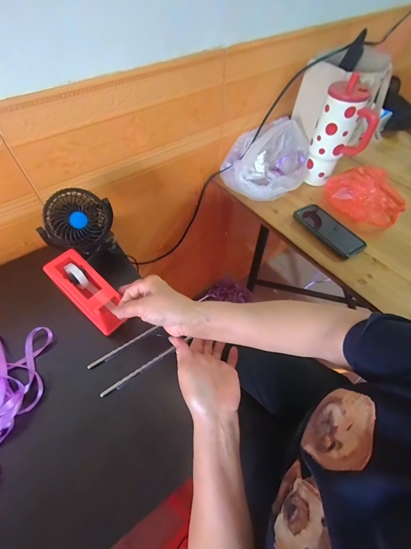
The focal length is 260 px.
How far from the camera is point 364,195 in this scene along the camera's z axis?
0.611 metres

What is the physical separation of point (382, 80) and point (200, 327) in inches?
29.15

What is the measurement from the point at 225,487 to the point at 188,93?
0.681 metres

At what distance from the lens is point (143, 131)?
54.0 cm

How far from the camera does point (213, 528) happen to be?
0.929 ft

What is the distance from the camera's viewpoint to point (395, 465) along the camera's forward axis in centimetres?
20.6

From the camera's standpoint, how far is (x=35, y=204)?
1.658 feet

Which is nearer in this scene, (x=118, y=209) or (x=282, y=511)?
(x=282, y=511)

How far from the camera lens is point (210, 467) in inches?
12.00

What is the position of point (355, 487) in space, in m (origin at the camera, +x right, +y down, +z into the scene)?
(0.125, 0.178, 0.217)

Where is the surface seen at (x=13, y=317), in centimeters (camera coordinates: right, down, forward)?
(-40.5, 9.1, 54.6)

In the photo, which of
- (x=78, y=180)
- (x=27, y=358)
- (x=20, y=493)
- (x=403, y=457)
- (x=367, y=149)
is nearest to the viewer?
(x=403, y=457)

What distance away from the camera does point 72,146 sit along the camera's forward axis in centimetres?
47.3

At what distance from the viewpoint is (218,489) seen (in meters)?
0.296

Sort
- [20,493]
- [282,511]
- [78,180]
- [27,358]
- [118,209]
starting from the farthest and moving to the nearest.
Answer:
1. [118,209]
2. [78,180]
3. [27,358]
4. [20,493]
5. [282,511]

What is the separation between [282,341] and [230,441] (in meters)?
0.143

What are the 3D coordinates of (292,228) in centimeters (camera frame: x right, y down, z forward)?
(20.8, -11.1, 62.2)

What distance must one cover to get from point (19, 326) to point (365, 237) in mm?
779

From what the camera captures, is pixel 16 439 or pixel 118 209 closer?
pixel 16 439

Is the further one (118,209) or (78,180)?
(118,209)

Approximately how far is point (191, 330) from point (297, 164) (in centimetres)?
61.5

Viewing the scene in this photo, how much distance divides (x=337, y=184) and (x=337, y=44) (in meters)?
0.426

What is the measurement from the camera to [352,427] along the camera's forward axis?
27.0 cm
